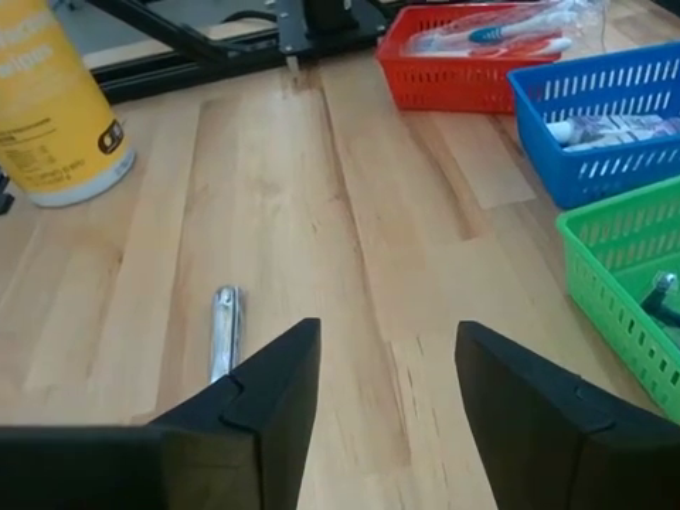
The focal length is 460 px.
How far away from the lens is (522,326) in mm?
261

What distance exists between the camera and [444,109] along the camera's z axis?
0.419 metres

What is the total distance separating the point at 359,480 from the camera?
0.221m

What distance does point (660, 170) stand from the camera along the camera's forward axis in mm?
286

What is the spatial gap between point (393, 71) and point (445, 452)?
0.316m

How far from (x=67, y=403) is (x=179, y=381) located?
71 mm

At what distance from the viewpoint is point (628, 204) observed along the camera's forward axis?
240 millimetres

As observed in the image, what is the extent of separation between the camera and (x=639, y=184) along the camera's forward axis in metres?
0.296

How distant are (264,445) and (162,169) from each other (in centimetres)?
42.3

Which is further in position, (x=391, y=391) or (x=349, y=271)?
(x=349, y=271)

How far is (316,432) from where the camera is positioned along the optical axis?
24.1cm

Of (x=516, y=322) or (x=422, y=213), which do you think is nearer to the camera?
(x=516, y=322)

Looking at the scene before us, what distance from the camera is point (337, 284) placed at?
1.008ft

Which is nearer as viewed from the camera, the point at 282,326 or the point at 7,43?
the point at 282,326

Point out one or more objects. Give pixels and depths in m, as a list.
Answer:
- silvery tube (224, 326): 0.292 m

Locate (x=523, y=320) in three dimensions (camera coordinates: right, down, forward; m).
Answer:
(0.108, 0.039, 0.264)

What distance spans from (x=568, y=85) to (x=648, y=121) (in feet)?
0.235

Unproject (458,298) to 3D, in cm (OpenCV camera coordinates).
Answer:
(7.4, 2.7, 28.2)
